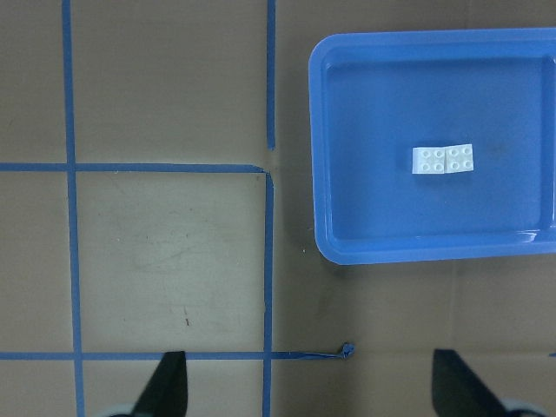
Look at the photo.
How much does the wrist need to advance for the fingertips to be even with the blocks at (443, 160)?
~33.2 centimetres.
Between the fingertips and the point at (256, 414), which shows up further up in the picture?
The fingertips.
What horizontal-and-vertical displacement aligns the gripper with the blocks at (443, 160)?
Right 18.3 centimetres, up 8.3 centimetres.
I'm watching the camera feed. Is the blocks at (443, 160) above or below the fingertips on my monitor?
Above.
